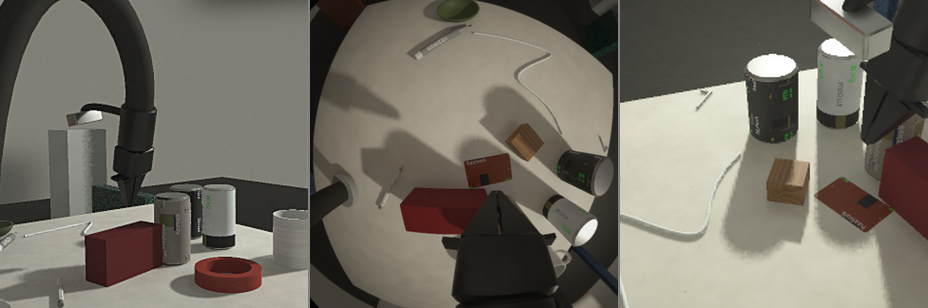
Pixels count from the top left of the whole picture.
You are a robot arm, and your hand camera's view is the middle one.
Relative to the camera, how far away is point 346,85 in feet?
0.764

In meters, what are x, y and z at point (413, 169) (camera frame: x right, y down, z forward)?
(-0.097, 0.028, 0.257)

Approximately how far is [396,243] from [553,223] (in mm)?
370

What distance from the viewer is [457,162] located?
0.835 ft

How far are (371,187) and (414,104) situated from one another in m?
0.201

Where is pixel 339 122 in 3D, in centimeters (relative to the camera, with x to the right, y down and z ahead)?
(-30.9, -7.5, 24.4)

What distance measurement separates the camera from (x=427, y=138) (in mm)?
249

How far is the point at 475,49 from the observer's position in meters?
0.226

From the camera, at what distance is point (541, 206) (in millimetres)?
267

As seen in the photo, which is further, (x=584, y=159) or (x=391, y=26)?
(x=391, y=26)

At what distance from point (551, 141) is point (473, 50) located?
0.806 ft

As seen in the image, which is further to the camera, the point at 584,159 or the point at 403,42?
the point at 403,42

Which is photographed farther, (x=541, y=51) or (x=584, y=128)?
(x=584, y=128)

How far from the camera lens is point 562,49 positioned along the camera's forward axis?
217 mm

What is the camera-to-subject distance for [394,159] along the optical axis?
254 millimetres

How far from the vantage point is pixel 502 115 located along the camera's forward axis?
0.798 ft

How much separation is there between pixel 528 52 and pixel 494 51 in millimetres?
78
